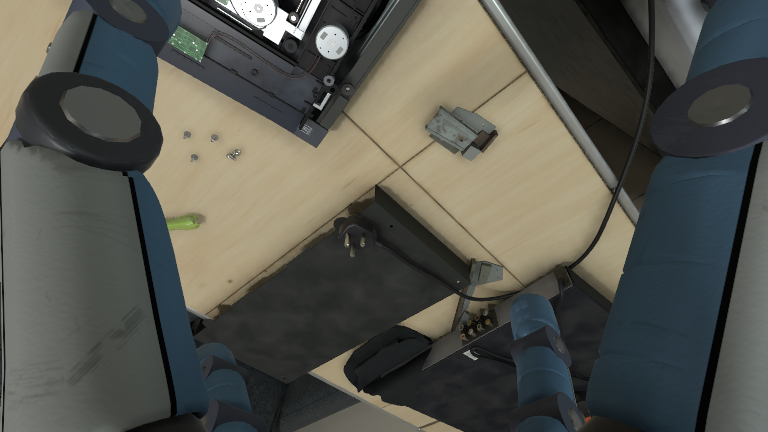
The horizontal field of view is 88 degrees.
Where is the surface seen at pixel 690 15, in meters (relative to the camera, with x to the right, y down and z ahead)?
(0.296, -0.194, 0.386)

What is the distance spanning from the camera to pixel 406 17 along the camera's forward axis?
311mm

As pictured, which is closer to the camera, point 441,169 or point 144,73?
point 144,73

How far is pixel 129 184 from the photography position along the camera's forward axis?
0.056 m

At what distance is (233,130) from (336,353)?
1.210 ft

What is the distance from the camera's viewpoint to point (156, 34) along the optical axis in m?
0.082

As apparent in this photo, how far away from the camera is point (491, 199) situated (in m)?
0.466

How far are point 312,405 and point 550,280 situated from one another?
3.943ft

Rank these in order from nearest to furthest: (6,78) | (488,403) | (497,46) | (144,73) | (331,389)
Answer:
(144,73)
(497,46)
(6,78)
(488,403)
(331,389)

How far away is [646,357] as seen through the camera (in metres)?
0.045

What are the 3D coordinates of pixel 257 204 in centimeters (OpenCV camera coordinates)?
(-15.1, -1.4, 47.6)

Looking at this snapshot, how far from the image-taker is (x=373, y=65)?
335 millimetres

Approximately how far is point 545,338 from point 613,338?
0.108m

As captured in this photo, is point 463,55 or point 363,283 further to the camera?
point 363,283

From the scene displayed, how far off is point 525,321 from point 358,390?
23.86 inches

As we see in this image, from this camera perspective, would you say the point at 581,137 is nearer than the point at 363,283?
Yes

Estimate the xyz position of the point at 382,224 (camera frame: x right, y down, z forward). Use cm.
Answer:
(-0.2, 1.0, 44.8)

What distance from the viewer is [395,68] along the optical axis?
0.373 meters

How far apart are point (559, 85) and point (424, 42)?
3.190 feet

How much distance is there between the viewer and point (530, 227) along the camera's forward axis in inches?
19.39

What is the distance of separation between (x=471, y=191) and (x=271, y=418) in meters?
1.356

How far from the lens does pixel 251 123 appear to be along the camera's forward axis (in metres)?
0.410

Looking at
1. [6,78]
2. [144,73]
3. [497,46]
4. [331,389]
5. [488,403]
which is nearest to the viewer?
[144,73]
